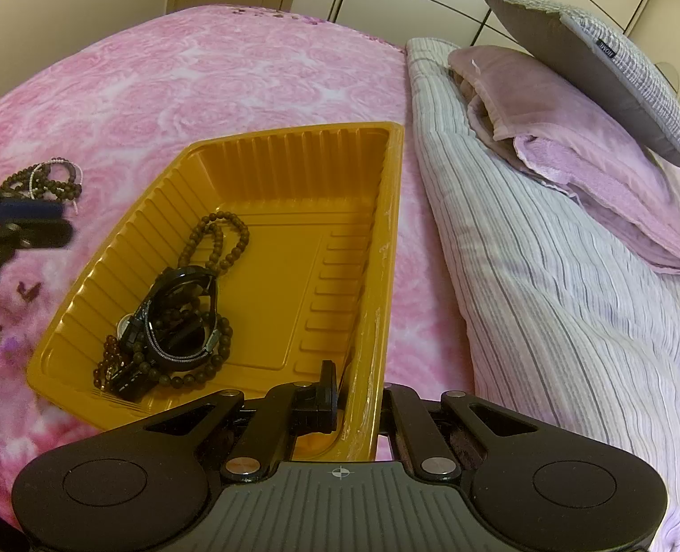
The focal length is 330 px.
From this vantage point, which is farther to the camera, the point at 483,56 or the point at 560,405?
the point at 483,56

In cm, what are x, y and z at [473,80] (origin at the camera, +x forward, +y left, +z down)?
(47.3, -22.9, -34.0)

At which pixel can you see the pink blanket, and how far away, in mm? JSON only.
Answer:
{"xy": [206, 79], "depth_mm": 487}

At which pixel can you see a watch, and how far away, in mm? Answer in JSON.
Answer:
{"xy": [180, 319], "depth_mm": 198}

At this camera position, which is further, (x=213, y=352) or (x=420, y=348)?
(x=420, y=348)

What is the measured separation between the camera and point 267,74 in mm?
553

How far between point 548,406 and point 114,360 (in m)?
0.279

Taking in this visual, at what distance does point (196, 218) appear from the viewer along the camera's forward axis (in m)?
0.287

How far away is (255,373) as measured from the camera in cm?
18.5

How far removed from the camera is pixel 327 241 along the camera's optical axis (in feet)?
0.833

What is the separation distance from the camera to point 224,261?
0.247m

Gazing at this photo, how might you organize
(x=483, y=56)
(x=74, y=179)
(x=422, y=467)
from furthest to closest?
(x=483, y=56) > (x=74, y=179) > (x=422, y=467)

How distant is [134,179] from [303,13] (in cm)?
199.5

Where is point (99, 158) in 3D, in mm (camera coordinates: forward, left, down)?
(304, 285, -143)

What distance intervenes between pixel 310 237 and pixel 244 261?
0.054m

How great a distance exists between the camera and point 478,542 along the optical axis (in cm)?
3.2

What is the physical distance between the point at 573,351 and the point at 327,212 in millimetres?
219

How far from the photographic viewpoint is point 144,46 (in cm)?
52.3

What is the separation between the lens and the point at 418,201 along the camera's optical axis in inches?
16.31
